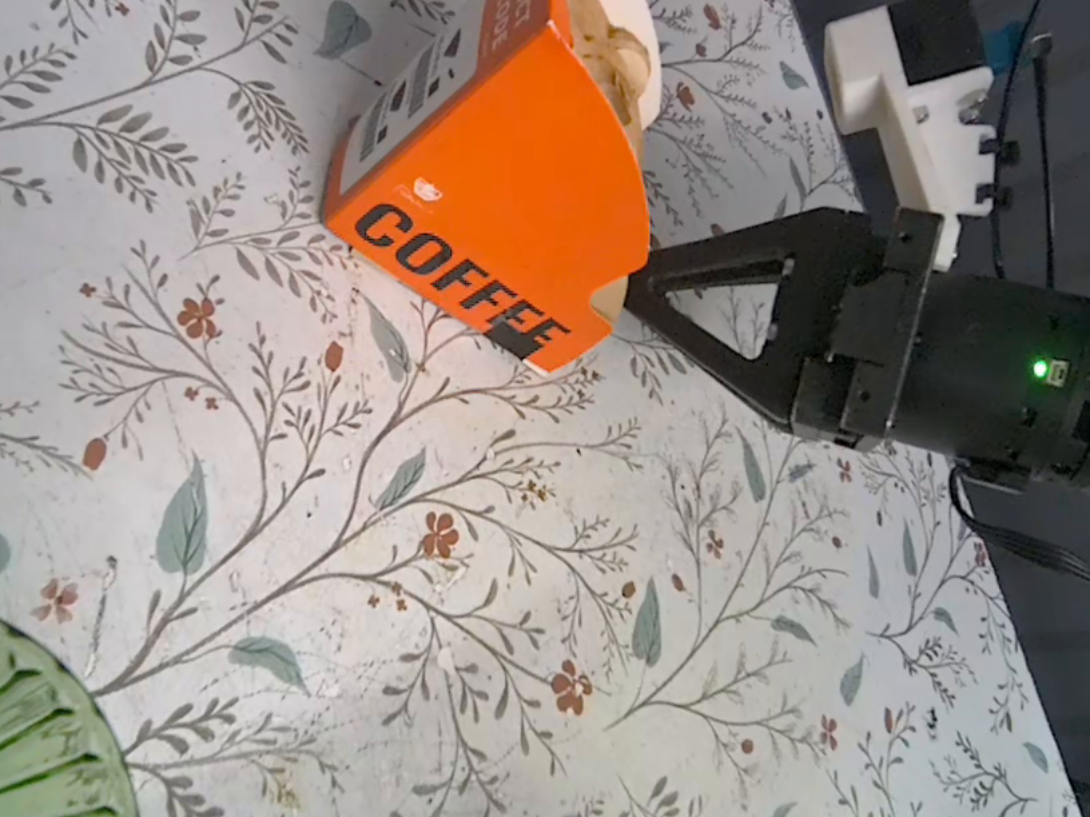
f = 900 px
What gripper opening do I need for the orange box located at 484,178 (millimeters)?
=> Around 113 mm
